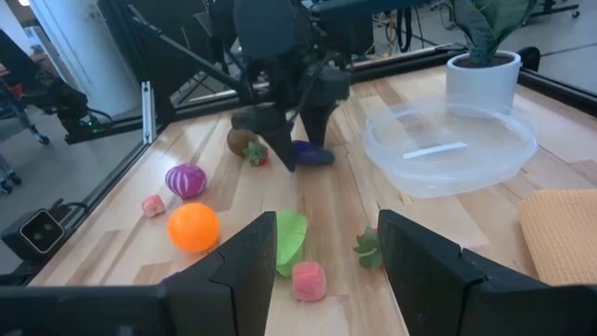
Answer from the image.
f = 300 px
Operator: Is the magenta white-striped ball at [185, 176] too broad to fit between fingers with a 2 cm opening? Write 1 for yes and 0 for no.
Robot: 1
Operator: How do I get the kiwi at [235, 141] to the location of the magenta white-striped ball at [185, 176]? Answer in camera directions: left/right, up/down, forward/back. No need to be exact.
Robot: left 5 cm, then down 6 cm, then back 8 cm
